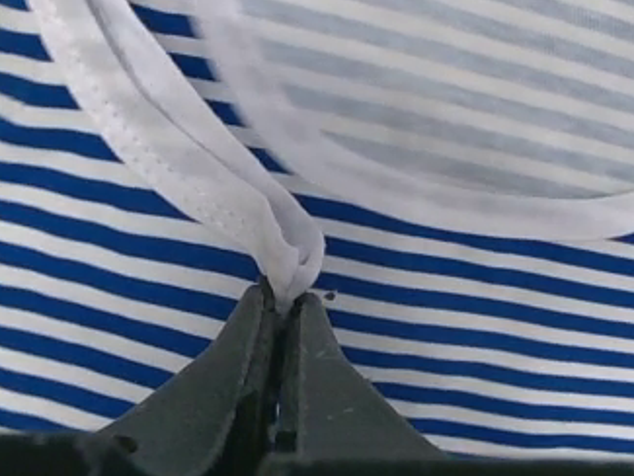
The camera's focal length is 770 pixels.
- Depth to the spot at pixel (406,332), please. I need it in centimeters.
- Roughly 21.5 cm
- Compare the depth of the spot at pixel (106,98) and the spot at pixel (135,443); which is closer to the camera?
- The spot at pixel (135,443)
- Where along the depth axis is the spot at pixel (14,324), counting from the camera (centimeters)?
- Roughly 18.8 cm
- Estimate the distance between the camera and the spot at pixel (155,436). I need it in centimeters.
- Roughly 7.9 cm
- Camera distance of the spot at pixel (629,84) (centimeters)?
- Roughly 21.6 cm
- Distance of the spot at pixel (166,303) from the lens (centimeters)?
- Roughly 19.3 cm
